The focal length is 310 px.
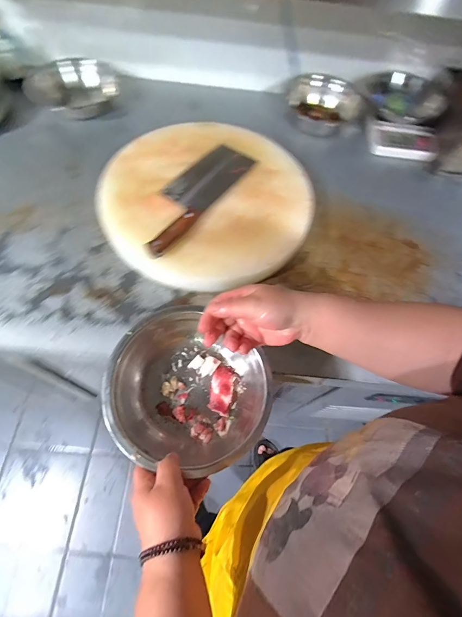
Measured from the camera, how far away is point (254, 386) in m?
0.457

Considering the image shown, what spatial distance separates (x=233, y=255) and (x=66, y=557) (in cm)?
117.8

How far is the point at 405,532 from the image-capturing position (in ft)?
0.583

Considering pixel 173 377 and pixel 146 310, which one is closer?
pixel 173 377

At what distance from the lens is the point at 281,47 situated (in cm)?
80.1

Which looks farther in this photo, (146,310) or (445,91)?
(445,91)

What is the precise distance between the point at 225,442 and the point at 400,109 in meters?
0.854

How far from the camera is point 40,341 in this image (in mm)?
514

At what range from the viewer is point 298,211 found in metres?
0.619

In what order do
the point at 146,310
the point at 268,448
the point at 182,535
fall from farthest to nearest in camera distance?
the point at 268,448, the point at 146,310, the point at 182,535

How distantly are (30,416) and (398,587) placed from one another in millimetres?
1392

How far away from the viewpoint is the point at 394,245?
659 mm

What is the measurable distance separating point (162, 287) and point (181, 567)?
0.414 meters

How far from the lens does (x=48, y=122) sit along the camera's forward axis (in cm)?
72.0

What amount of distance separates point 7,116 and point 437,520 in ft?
3.298

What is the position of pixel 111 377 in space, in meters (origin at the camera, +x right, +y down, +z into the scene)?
(-0.147, 0.085, 0.379)

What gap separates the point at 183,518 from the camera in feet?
0.966

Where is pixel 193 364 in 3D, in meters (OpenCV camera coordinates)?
(-0.054, 0.080, 0.444)

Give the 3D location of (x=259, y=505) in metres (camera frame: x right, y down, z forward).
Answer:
(0.034, 0.234, 0.367)

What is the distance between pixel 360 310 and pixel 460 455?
16.5 centimetres

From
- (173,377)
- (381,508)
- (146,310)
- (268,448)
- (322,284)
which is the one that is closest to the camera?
(381,508)

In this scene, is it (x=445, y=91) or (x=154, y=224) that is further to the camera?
(x=445, y=91)

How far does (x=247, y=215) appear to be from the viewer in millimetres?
603
